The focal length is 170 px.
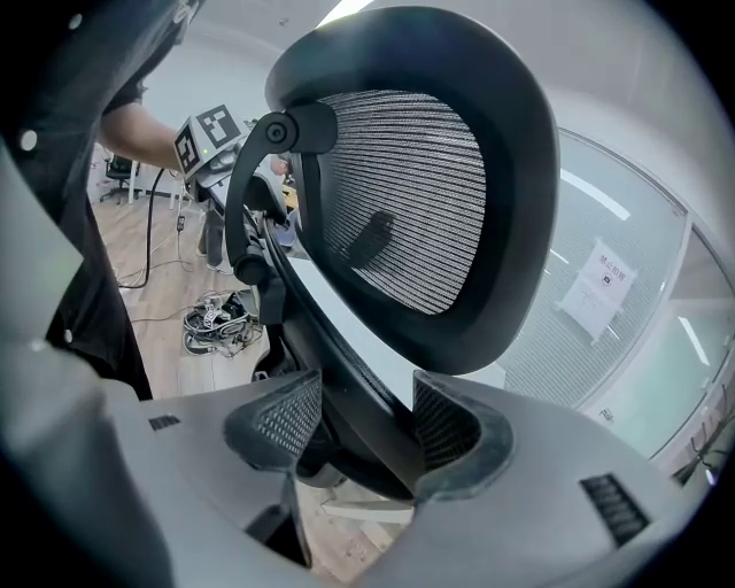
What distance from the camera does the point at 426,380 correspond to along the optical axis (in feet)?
0.280

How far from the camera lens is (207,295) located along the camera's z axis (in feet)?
3.181

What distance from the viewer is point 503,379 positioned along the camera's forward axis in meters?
0.810

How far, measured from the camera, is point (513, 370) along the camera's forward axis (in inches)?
31.76

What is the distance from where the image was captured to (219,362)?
72.6cm

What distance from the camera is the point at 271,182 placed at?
23.2 centimetres

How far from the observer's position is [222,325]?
2.629 ft

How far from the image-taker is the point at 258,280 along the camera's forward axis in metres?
0.133

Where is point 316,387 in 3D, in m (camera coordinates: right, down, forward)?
(-0.032, 0.059, 0.097)

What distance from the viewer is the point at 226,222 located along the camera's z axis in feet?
0.397
